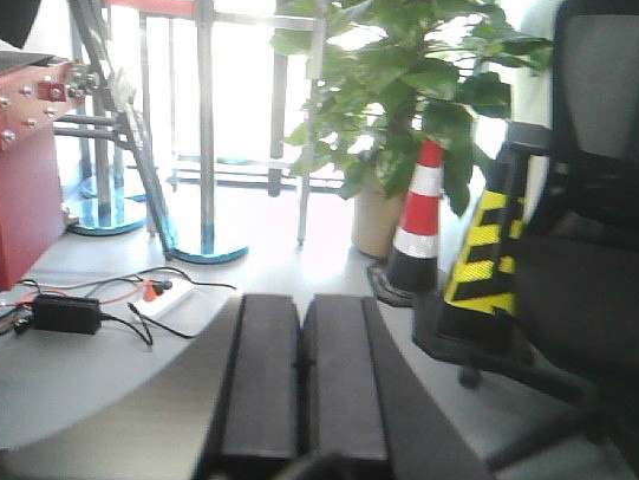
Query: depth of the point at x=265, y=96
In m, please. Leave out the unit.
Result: 2.6
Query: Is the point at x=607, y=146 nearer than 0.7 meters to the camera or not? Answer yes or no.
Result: No
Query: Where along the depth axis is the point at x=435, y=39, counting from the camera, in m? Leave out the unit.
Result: 2.0
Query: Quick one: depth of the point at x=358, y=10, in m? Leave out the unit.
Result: 1.7
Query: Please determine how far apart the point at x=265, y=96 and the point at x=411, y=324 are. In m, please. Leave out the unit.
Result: 1.3
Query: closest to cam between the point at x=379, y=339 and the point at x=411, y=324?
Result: point at x=379, y=339
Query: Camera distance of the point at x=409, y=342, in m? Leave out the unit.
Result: 1.7
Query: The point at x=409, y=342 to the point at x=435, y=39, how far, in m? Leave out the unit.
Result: 1.0
